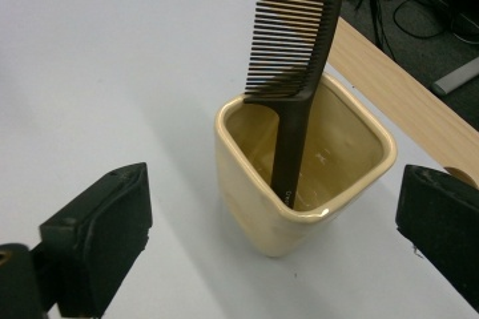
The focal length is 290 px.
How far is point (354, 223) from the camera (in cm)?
24.6
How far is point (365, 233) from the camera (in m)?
0.243
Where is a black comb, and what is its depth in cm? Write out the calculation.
Location: (294, 23)
Opposite edges: (246, 87), (310, 102)
Size in pixels = √((310 − 246)² + (102 − 87)²) = 66 px
True size ≈ 3.8 cm
Distance = focal length × true size / size in pixels = 290 × 3.8 / 66 = 16.7 cm
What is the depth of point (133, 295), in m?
0.210
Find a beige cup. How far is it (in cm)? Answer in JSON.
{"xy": [350, 149], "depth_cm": 19.1}
